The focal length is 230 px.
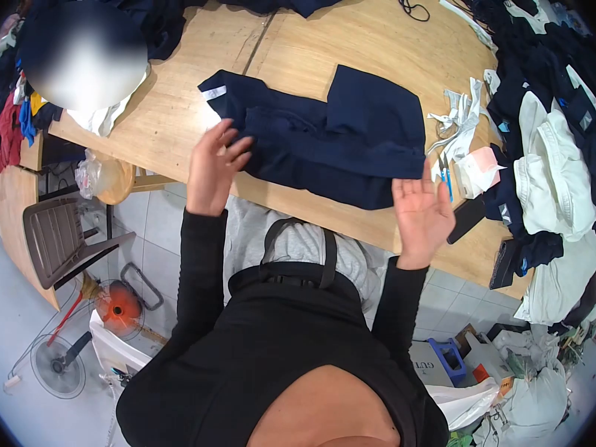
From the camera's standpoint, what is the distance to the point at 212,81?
380 millimetres

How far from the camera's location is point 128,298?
121.9 centimetres

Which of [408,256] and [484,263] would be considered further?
[484,263]

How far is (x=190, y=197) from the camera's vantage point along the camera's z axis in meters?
0.30

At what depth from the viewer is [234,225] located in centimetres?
49.7

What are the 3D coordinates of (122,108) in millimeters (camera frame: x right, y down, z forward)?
(-418, -274, 373)

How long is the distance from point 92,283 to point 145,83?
2247mm

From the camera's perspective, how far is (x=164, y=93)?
39.4cm

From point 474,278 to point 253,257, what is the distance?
64.5 cm

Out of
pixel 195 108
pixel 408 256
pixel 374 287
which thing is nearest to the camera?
pixel 408 256

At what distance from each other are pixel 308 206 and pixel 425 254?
0.25 metres

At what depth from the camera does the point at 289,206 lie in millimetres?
474

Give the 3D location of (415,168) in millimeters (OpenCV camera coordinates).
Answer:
(200, -93, 346)

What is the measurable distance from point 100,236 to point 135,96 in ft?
5.78

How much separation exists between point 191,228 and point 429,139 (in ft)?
1.68

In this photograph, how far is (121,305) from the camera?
3.587ft

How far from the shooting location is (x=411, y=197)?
14.53 inches

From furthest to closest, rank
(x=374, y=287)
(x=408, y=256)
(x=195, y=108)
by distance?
(x=374, y=287), (x=195, y=108), (x=408, y=256)

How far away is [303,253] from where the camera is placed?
1.333 ft

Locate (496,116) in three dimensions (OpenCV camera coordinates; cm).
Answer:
(53.1, -28.3, 38.6)

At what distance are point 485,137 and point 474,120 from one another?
7.6 centimetres

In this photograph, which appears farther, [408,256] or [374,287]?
[374,287]

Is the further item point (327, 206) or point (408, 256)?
point (327, 206)
